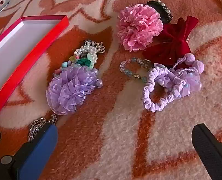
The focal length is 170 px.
Checking: how far is the spot at (214, 105) from the spot at (62, 35) in meters? Just the number.
Answer: 0.346
Please estimate how far the spot at (148, 117) lies from the spot at (124, 97). Report lengths in meters. Just the number.
Answer: 0.047
What is the distance between the camera and the lilac scrunchie located at (161, 91) in meters? Just the number.
Answer: 0.204
0.08 metres — is the spot at (118, 116) closer than that to the camera? (yes/no)
Answer: no
Could you estimate how far the spot at (62, 35) is from the camera in meters? Just the number.
Answer: 0.375
Camera distance of the spot at (31, 62) in meters? Just the number.
Answer: 0.319
How far does the camera sit from the spot at (214, 105) in meters? Just the number.
Answer: 0.165
Camera-to-spot at (124, 97) range in meters? Just the number.
Answer: 0.216
